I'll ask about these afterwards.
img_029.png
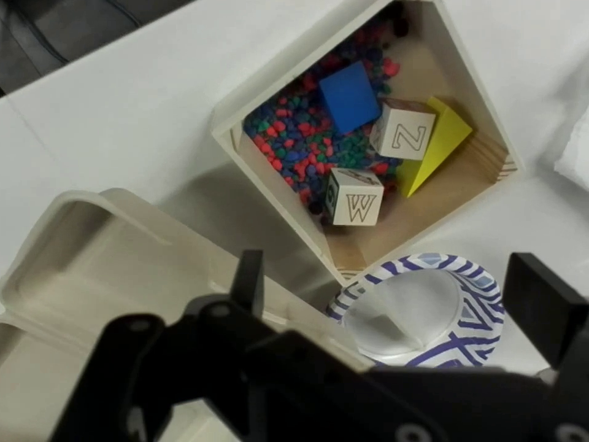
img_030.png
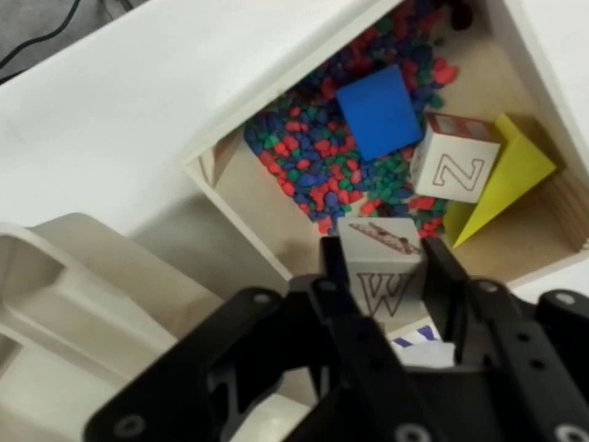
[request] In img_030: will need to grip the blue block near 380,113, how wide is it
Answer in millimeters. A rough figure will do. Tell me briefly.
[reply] About 29 mm across.
